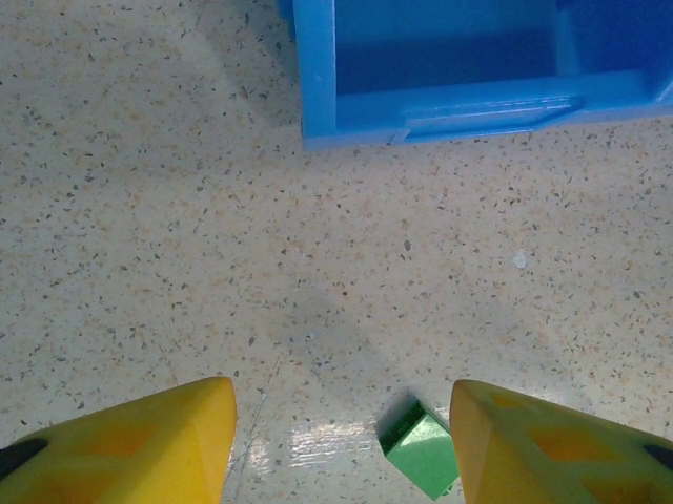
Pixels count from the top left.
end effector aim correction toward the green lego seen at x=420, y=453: Right by 4.0 cm, then down by 11.4 cm.
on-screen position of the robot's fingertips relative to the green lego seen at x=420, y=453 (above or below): Above.
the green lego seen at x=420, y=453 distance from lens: 20.9 cm.
